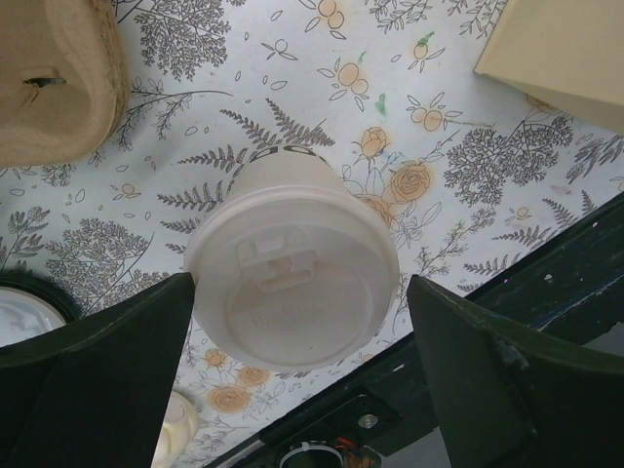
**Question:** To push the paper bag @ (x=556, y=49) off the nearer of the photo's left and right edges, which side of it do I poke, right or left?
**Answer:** left

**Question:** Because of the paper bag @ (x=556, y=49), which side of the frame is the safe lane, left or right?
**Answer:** left

